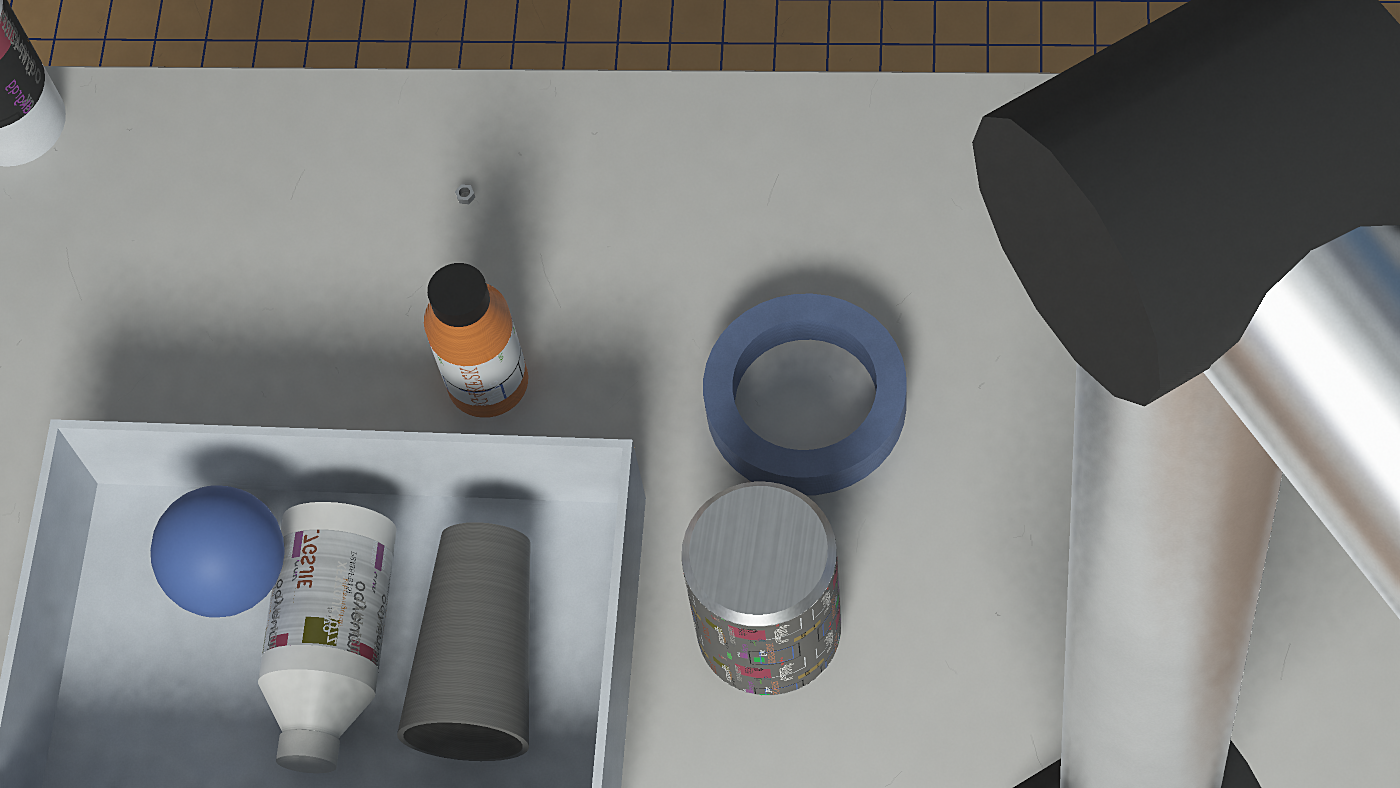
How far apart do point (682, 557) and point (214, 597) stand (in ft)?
0.77

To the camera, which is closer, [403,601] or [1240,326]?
[1240,326]

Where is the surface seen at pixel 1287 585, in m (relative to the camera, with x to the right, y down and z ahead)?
(0.299, 0.098, 1.309)

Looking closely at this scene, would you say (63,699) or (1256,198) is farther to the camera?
(63,699)

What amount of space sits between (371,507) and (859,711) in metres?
0.28

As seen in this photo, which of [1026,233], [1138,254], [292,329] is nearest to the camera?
[1138,254]

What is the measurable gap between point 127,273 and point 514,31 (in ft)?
2.93

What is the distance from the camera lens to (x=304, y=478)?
1.35 metres

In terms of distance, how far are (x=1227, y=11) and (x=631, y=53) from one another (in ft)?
5.40

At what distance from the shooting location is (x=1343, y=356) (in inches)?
24.69

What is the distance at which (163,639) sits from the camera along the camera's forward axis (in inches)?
52.62

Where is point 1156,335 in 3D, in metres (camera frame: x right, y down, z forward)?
(0.110, -0.014, 0.617)

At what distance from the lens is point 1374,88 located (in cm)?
62.2

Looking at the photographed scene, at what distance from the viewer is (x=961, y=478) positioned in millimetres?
1347

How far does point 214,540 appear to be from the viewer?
125.3cm

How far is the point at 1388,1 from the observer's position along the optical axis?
87.69 inches

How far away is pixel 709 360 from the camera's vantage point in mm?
1360
